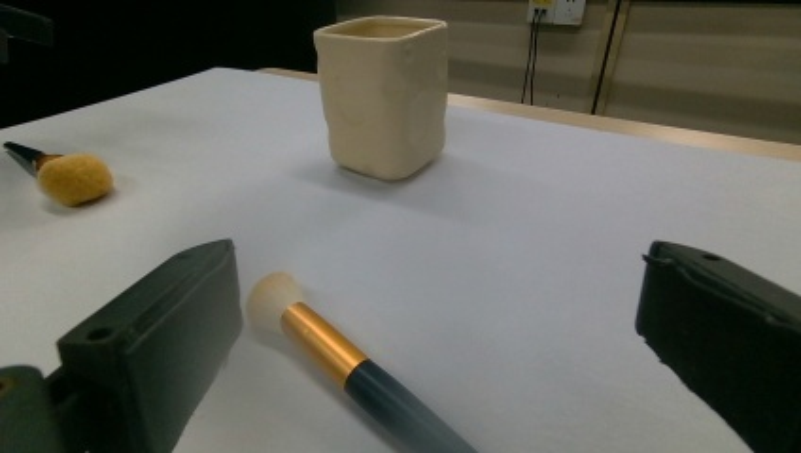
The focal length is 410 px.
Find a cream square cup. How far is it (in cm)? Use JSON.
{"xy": [382, 51], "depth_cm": 26.5}
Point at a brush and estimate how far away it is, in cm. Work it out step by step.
Position in the image: (74, 174)
Edge pixels: (53, 198), (60, 155)
Size in the image = sqrt((60 - 53)**2 + (198 - 155)**2) = 44 px
Physical size ~ 3.4 cm
Depth = focal length * physical size / size in the image = 410 * 3.4 / 44 = 31.7 cm
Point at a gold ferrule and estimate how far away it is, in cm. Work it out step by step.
Position in the image: (335, 353)
Edge pixels: (309, 353), (333, 329)
Size in the image = sqrt((333 - 309)**2 + (353 - 329)**2) = 34 px
Physical size ~ 1.5 cm
Depth = focal length * physical size / size in the image = 410 * 1.5 / 34 = 18.1 cm
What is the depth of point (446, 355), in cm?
19.2
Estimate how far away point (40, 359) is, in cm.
19.9
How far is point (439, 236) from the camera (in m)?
0.27
